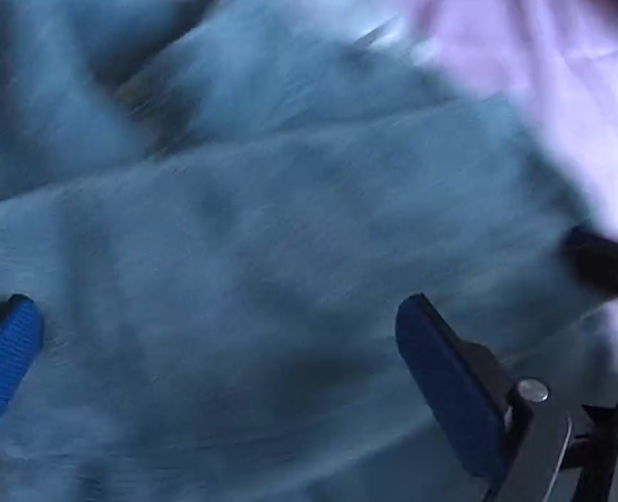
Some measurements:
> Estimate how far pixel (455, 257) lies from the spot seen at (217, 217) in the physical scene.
~9.2 centimetres
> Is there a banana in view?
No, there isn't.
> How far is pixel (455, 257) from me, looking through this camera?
~16.3 centimetres
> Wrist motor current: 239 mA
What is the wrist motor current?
239 mA
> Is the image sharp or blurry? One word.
Blurry
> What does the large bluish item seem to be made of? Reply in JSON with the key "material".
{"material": "fabric"}
